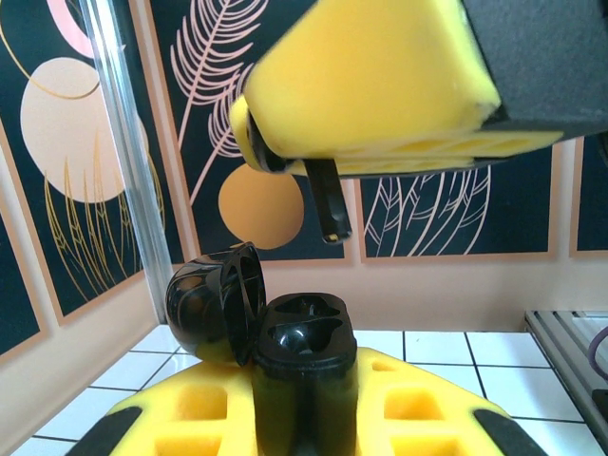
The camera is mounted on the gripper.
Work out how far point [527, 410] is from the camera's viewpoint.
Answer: 453 mm
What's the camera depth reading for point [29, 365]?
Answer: 550 mm
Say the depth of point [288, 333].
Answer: 75 mm
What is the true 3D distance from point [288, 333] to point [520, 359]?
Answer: 594 mm
